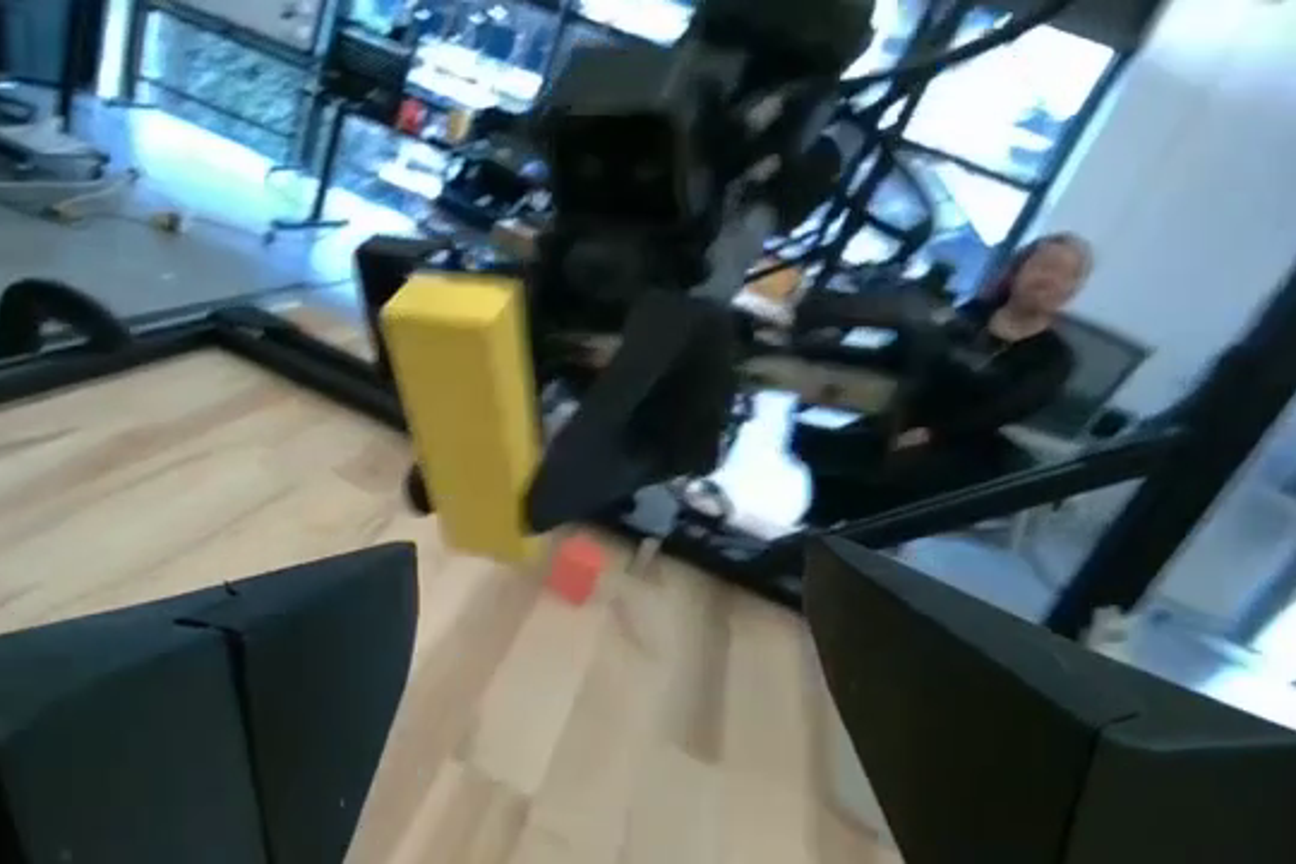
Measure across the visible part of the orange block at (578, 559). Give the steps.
Real size ≈ 4.6 cm
Opposite edges: (564, 598), (587, 537)
Apparent size = √((587 − 564)² + (598 − 537)²) = 65 px
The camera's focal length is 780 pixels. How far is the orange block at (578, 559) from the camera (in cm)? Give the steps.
Distance = focal length × real size / apparent size = 780 × 4.6 / 65 = 55.2 cm
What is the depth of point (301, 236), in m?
4.183
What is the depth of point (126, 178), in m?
3.821
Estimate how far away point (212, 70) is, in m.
4.526
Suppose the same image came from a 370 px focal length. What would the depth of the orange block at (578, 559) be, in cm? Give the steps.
Distance = focal length × real size / apparent size = 370 × 4.6 / 65 = 26.2 cm
